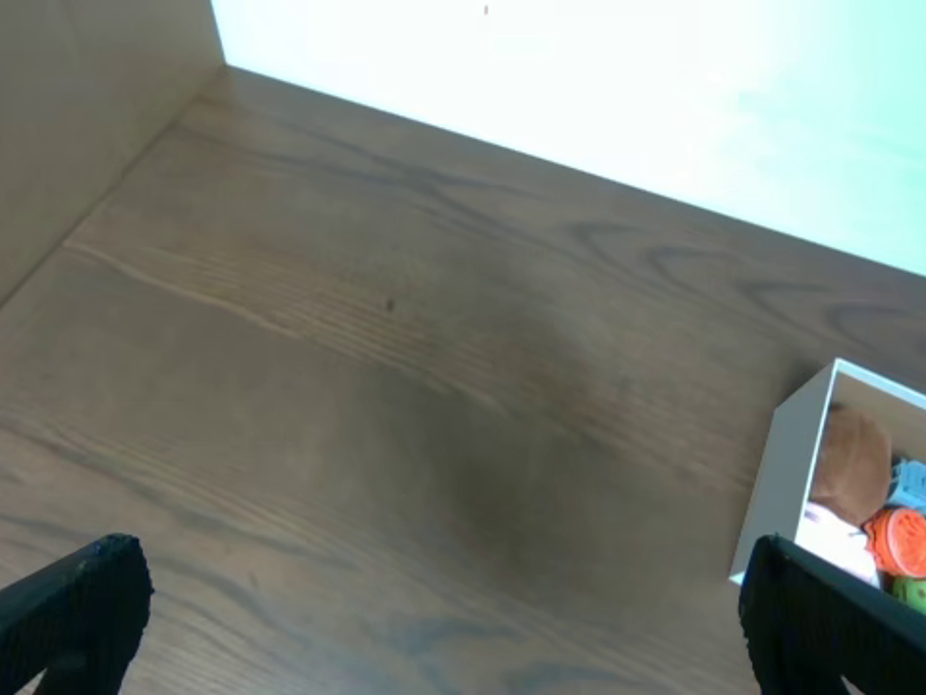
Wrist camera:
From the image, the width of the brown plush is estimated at 5.4cm.
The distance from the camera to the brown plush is 50.3cm.
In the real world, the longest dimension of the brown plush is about 8.8cm.
